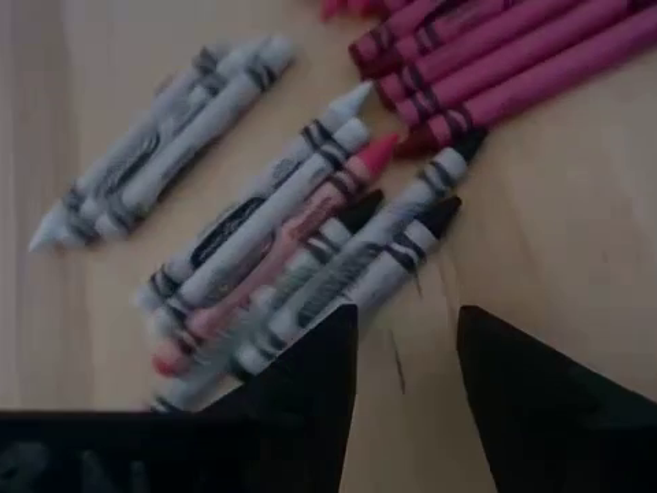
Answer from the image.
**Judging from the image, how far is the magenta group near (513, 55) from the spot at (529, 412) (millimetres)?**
Somewhere around 90 millimetres.

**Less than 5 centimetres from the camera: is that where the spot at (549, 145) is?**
No

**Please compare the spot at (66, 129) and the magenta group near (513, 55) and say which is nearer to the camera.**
Looks like the magenta group near (513, 55).

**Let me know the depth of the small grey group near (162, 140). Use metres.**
That's 0.143 metres.

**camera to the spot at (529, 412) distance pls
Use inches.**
About 2.7 inches from the camera.

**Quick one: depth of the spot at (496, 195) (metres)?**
Roughly 0.111 metres from the viewpoint.

